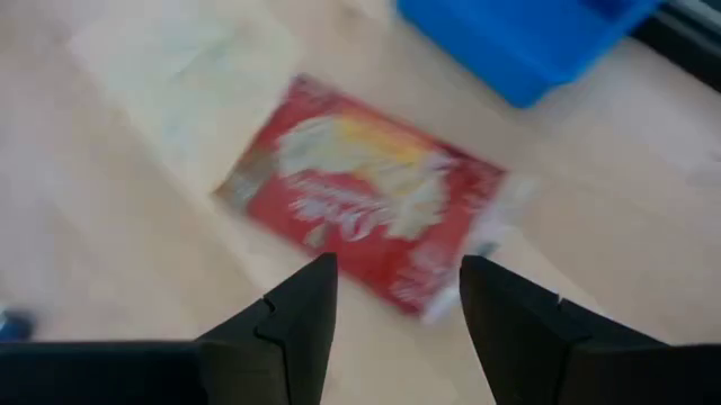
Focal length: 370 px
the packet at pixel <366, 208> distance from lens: 8 in
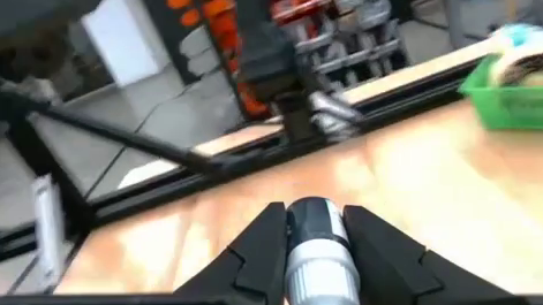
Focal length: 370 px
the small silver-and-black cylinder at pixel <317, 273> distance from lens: 3 in
